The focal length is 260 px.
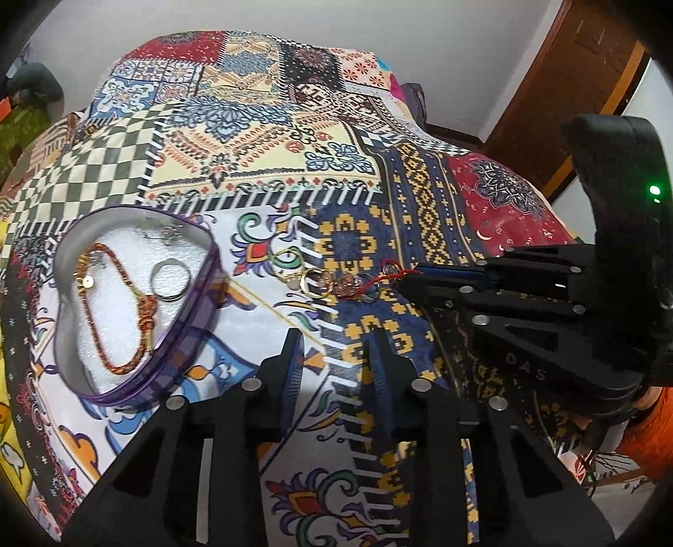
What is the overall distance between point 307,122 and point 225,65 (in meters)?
0.407

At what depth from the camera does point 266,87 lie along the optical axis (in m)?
0.398

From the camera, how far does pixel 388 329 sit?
14.2cm

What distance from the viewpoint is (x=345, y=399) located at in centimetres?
11.6

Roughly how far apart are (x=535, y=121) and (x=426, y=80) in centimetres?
83.8

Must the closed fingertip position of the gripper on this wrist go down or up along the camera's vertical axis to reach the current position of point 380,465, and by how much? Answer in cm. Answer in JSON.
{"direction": "down", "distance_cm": 6.0}

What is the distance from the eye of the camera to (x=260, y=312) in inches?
5.08

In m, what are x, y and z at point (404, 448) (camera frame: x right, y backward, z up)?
(0.033, -0.105, -0.090)

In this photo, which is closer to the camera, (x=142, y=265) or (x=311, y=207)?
(x=142, y=265)

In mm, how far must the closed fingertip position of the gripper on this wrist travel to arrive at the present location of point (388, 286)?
53

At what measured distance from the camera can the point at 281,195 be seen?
15.8 cm

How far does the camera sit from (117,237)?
0.101 m

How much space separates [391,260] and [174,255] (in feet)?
0.443

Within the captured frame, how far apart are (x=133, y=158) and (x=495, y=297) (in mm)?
251

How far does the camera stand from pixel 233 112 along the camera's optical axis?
0.174 m

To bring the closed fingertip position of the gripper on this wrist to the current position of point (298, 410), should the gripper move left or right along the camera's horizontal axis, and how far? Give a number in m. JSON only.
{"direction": "left", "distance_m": 0.018}

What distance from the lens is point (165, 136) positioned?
0.482 feet

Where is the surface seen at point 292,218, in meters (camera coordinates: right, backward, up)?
(-0.029, -0.160, 0.033)

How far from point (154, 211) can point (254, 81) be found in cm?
44.8

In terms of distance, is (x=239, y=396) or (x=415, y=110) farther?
(x=415, y=110)

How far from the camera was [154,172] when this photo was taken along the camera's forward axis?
14.2 centimetres

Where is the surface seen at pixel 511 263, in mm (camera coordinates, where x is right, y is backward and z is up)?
(105, -131, 4)

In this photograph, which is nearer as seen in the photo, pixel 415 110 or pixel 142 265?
pixel 142 265

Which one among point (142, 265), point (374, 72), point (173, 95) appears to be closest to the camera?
point (142, 265)

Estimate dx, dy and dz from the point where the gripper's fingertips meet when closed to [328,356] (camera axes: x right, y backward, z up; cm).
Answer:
(-0.5, 0.4, -0.9)

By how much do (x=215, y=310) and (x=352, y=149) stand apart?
16.6cm

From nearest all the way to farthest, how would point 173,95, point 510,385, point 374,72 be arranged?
point 510,385 → point 173,95 → point 374,72
